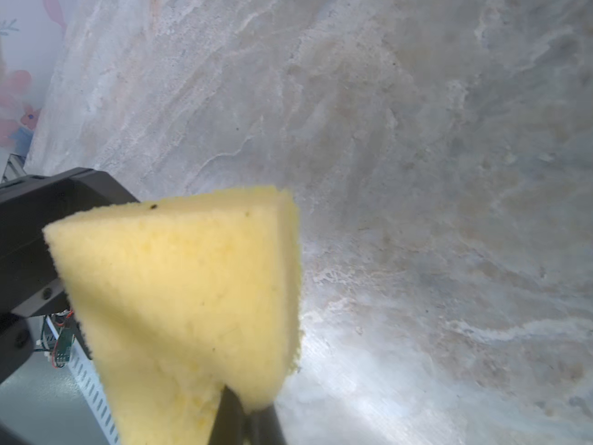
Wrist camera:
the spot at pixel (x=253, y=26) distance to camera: 29.2 cm
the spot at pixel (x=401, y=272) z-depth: 22.8 cm
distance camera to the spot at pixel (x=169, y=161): 32.5 cm
